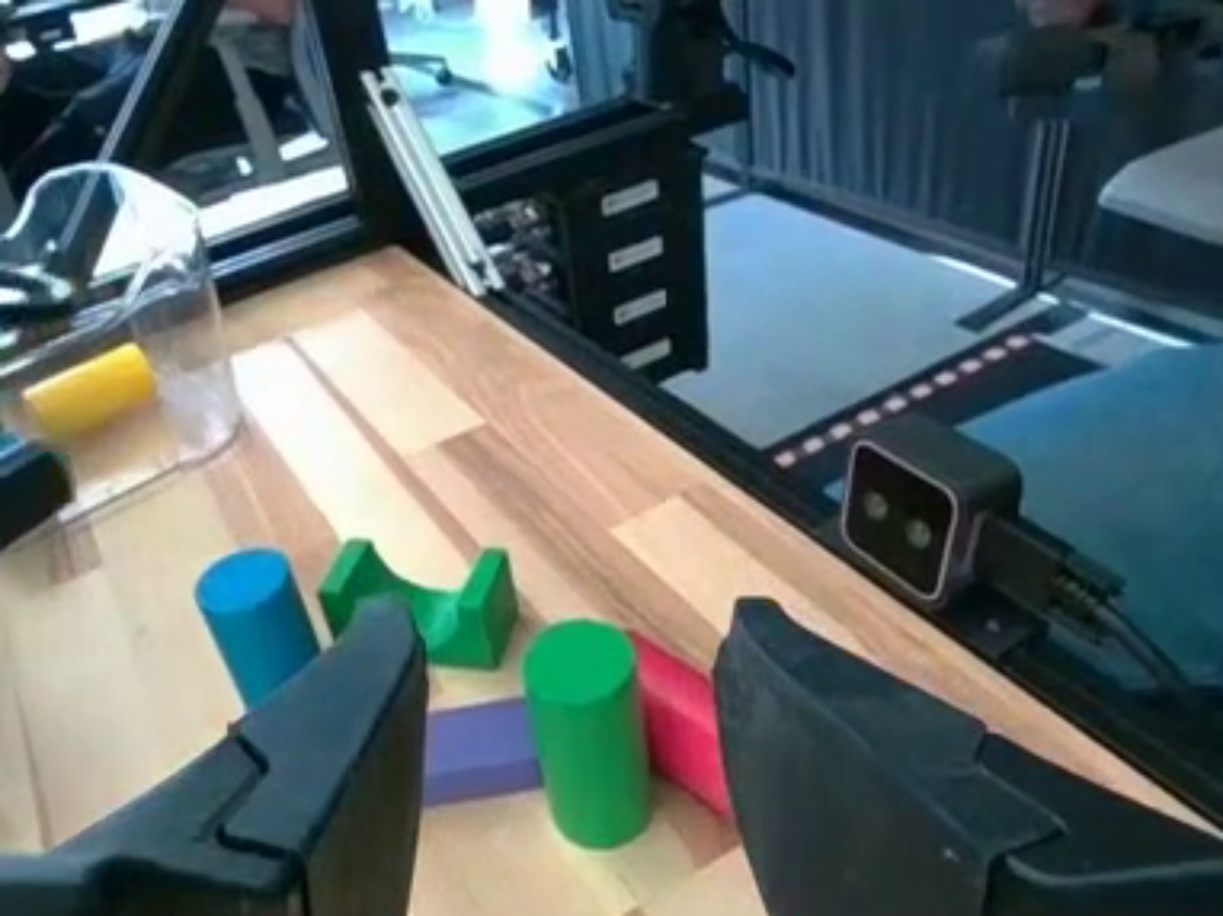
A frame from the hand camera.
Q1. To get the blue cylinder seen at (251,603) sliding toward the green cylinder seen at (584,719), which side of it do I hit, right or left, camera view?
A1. Left.

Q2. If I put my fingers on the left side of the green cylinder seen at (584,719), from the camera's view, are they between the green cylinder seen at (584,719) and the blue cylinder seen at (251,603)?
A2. Yes.

